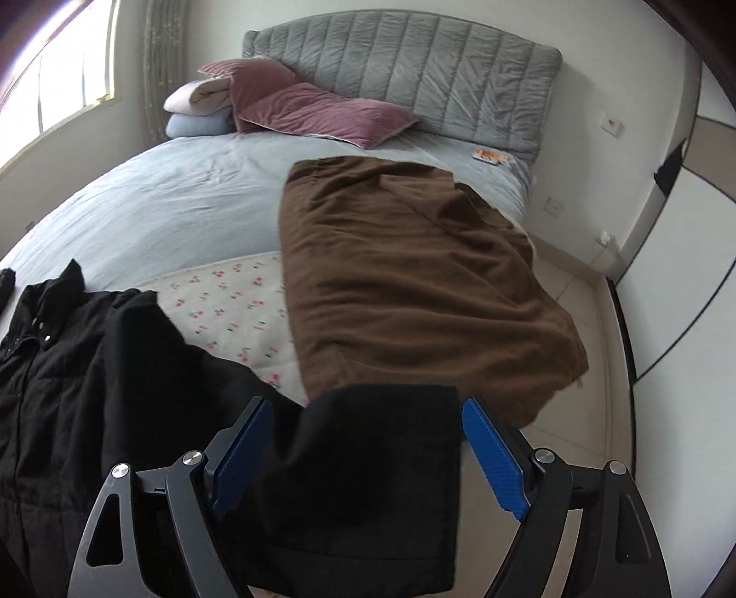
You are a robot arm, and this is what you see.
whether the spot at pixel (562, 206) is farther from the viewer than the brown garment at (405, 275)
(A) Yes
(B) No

(A)

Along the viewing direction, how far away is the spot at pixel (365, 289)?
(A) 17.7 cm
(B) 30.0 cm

(B)

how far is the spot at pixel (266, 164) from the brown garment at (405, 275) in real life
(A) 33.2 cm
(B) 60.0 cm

(B)

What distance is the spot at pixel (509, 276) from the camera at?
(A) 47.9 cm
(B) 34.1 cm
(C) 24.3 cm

(B)

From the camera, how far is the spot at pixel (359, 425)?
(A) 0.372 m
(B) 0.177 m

(B)

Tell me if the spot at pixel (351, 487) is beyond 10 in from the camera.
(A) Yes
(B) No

(B)

